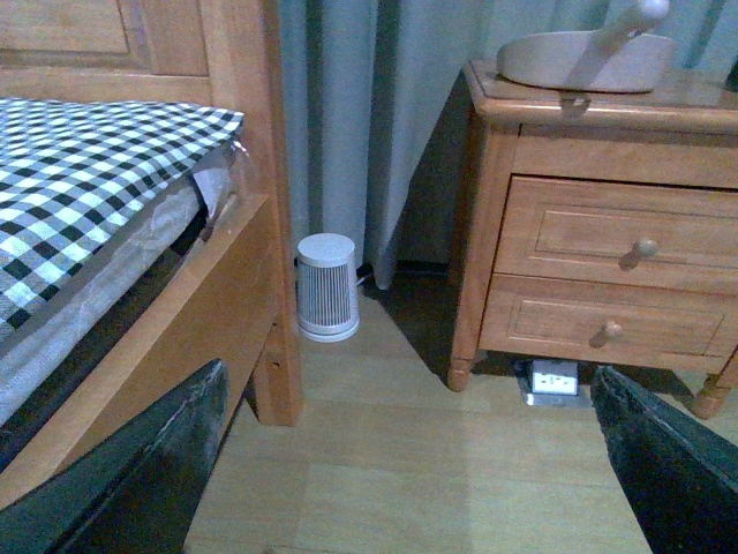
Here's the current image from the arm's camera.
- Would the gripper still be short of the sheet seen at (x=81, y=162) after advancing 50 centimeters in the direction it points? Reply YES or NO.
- NO
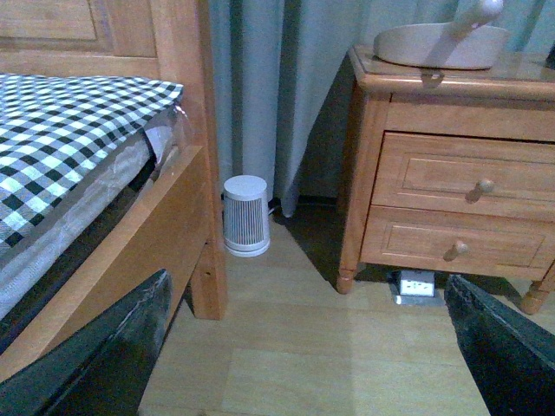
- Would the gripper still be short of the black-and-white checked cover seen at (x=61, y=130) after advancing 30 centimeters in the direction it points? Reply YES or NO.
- NO
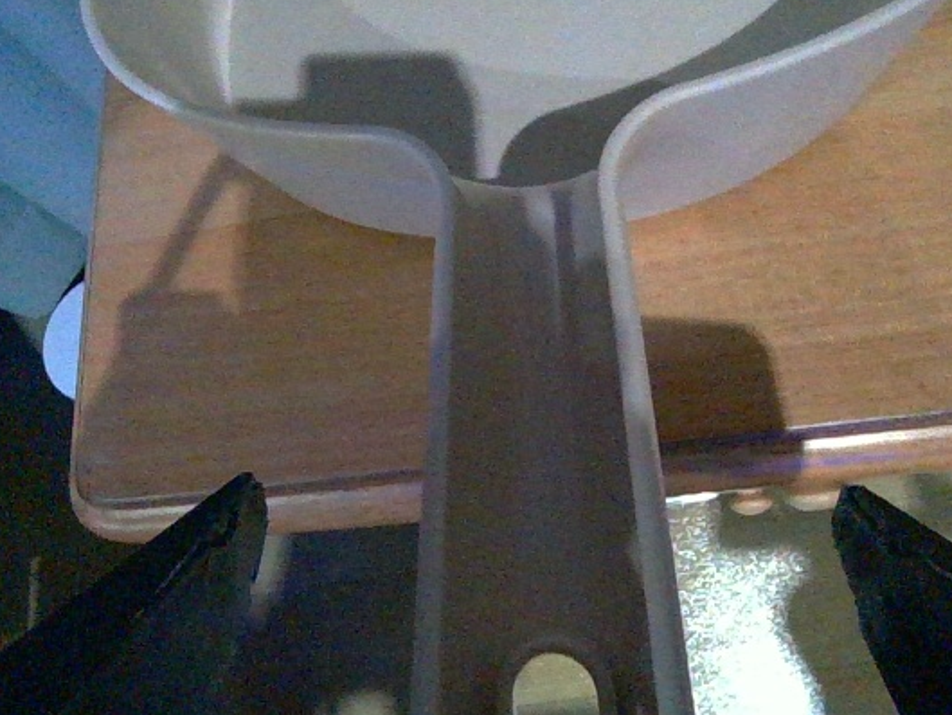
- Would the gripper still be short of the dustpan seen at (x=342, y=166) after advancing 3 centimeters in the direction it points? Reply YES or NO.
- YES
